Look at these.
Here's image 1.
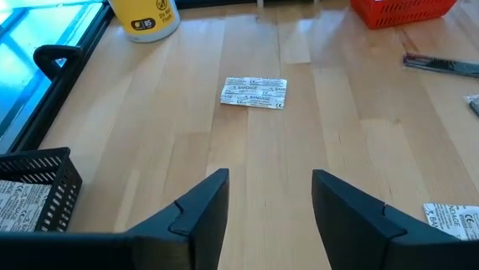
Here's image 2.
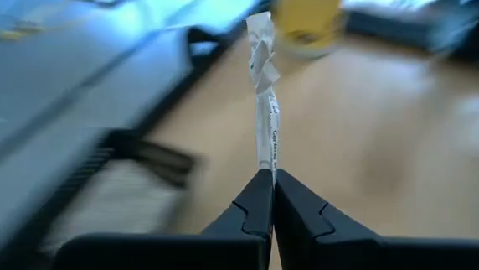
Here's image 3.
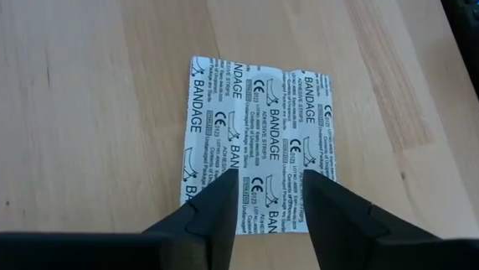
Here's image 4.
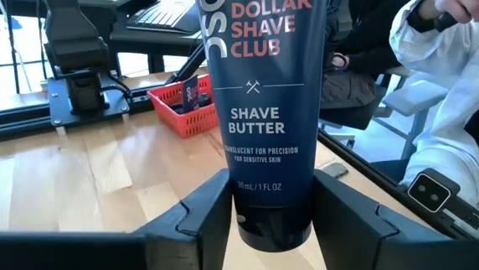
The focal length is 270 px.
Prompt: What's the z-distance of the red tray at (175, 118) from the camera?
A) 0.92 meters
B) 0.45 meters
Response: B) 0.45 meters

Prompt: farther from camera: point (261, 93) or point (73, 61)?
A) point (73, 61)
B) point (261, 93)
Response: A) point (73, 61)

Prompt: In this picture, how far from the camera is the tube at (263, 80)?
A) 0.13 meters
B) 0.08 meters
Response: B) 0.08 meters

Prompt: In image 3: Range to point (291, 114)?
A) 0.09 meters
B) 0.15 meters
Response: B) 0.15 meters

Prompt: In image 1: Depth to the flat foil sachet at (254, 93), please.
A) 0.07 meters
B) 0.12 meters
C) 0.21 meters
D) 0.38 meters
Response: D) 0.38 meters

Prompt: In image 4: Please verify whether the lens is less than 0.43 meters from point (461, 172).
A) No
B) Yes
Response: A) No

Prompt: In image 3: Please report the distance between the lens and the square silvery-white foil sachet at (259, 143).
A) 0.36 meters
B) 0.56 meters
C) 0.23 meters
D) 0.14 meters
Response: D) 0.14 meters

